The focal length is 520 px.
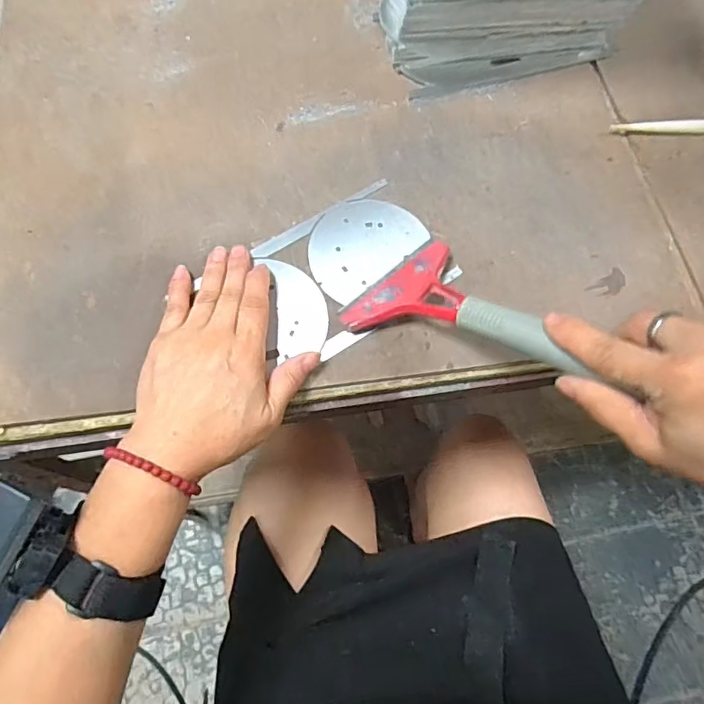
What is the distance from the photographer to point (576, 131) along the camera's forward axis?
0.466 metres

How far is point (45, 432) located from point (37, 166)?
21.8 centimetres

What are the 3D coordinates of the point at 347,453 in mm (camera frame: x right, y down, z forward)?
(-7, 116, 596)

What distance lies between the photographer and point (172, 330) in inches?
13.46

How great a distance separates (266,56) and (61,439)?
0.364 metres

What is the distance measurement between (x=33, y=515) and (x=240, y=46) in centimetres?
41.6

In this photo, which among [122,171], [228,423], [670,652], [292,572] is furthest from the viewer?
[670,652]

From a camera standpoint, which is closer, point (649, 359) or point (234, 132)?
point (649, 359)

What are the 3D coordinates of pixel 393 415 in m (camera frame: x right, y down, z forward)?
(0.067, 0.108, 0.888)

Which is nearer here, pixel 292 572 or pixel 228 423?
pixel 228 423

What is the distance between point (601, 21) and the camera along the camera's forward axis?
1.494 feet

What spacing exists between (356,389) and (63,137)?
0.316 metres

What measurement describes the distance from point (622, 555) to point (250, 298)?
1.044m

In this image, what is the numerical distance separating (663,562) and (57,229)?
3.916ft

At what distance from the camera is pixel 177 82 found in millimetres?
444

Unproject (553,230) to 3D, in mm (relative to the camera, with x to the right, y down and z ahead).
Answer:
(160, -97, 428)

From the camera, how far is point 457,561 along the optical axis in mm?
509

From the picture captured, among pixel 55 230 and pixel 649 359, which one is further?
pixel 55 230

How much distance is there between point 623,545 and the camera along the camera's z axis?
3.551 ft

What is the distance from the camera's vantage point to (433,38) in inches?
17.13

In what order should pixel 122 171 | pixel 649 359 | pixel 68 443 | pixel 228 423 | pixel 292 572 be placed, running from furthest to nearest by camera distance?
pixel 292 572
pixel 122 171
pixel 68 443
pixel 228 423
pixel 649 359

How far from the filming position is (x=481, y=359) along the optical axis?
0.382 meters

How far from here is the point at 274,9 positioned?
19.11 inches
